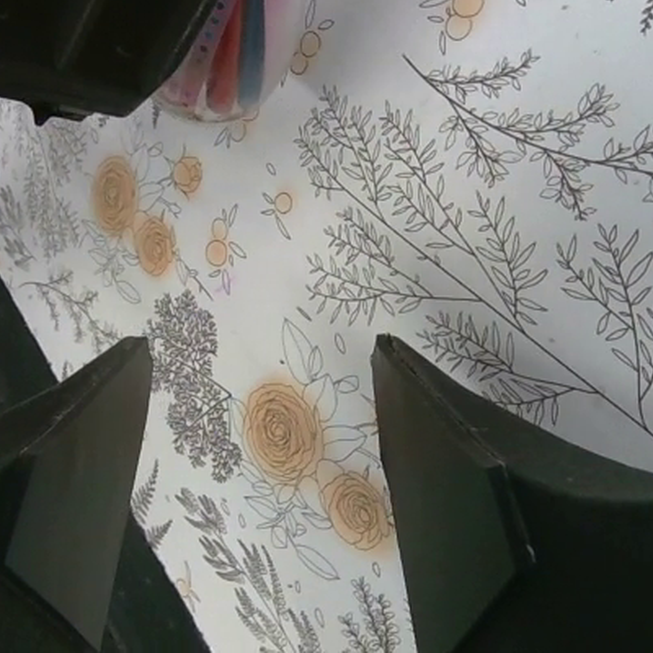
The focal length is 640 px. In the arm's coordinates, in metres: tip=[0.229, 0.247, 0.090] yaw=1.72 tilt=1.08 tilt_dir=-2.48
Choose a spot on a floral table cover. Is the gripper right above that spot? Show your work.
Floral table cover: at (515, 164)
Where the gripper would land: (426, 329)
Gap right in the picture ≈ 0.030 m
Gap up in the picture ≈ 0.049 m
Picture right, in the arm's axes = (cos(yaw), sin(yaw)) = (cos(1.72), sin(1.72)) = (-0.149, 0.989)
Picture up, in the arm's axes = (-sin(yaw), cos(yaw)) = (-0.989, -0.149)
Move = gap right * picture right + gap up * picture up = 0.030 * (-0.149, 0.989) + 0.049 * (-0.989, -0.149) = (-0.053, 0.022) m
Target = tip + move = (0.229, 0.247) + (-0.053, 0.022) = (0.176, 0.269) m
Distance to move = sqrt((-0.053)^2 + 0.022^2) = 0.057 m
Lined up (within 0.02 m)? 0.057 >= 0.02, so no
